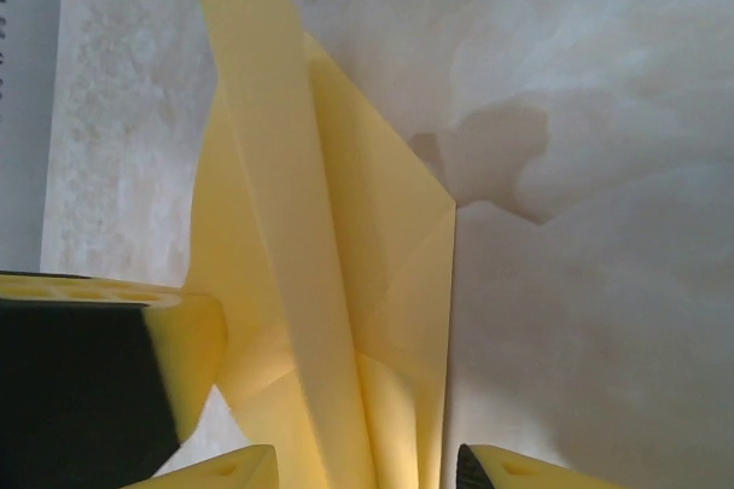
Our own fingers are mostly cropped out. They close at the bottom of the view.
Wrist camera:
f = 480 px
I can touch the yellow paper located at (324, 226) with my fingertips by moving 0.013 meters left, 0.028 meters up and 0.065 meters forward.
